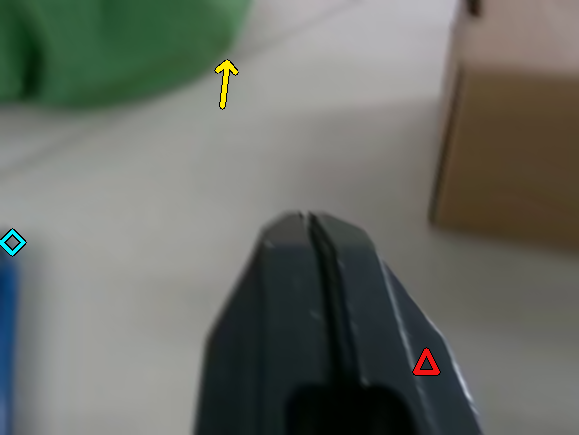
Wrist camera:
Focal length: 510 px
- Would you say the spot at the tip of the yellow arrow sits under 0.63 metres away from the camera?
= yep
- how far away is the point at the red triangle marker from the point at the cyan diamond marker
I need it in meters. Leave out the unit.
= 0.165
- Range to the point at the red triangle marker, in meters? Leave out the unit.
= 0.061
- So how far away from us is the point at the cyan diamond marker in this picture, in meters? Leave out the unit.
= 0.179
